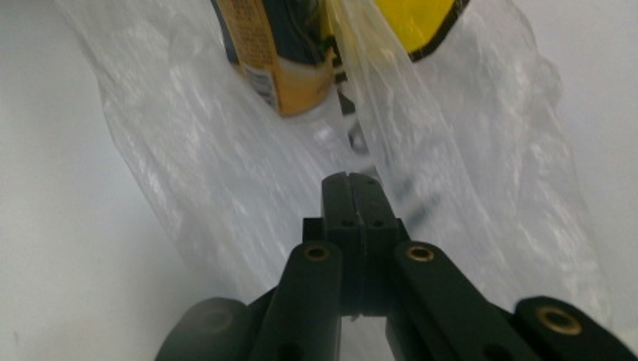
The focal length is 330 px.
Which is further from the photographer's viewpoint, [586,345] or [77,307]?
[77,307]

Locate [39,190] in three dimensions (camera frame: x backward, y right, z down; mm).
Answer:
(-184, -158, 6)

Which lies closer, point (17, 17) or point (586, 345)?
point (586, 345)

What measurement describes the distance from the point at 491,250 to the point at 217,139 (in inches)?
6.23

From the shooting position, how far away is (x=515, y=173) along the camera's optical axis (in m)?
0.179

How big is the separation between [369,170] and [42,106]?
0.680ft

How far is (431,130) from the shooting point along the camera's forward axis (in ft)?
0.603

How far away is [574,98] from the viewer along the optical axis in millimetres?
192

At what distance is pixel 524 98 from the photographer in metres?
0.195

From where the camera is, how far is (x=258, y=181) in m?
0.179

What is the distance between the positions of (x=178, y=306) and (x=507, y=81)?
0.225 meters

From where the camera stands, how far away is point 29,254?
0.171 metres

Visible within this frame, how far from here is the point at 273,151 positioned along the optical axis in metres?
0.183

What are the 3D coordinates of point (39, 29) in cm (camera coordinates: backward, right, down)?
(-22.8, -19.5, -10.6)

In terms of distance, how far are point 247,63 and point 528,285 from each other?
0.171 meters

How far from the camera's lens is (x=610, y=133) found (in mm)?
183

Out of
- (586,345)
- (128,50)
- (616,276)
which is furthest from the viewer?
(128,50)
